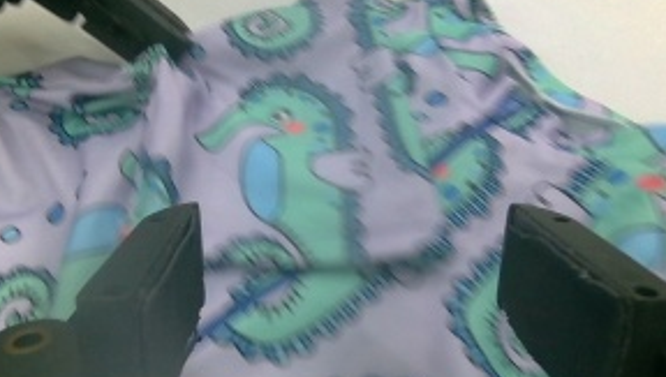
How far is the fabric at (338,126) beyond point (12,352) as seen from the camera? That's about 0.15 metres.
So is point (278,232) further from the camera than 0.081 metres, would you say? yes
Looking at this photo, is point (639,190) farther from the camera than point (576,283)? yes
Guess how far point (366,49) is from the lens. It's roughly 0.23 metres from the lens.
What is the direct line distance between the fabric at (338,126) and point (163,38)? About 0.08 metres.
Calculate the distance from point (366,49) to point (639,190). Somewhere around 0.12 metres.
